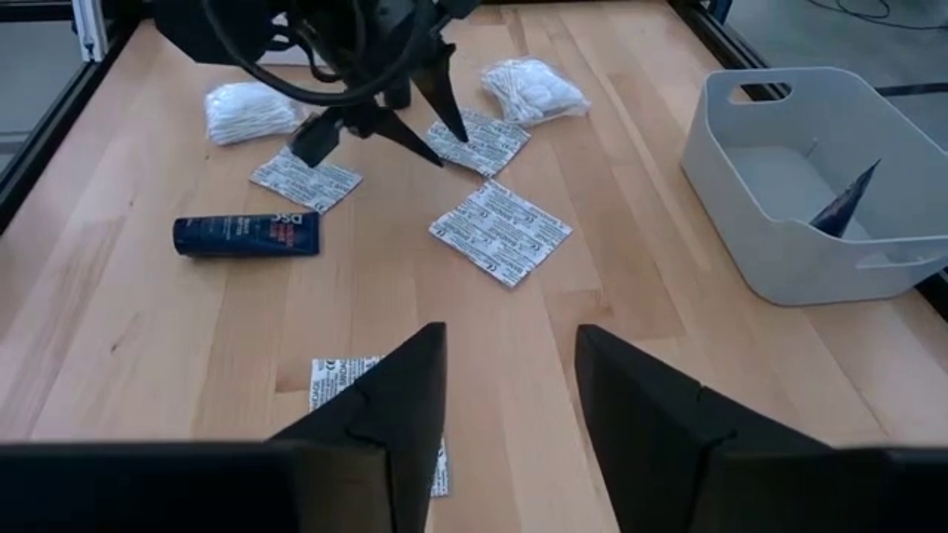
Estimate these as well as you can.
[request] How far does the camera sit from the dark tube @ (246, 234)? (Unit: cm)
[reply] 36.5cm
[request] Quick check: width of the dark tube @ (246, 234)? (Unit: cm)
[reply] 3.3cm
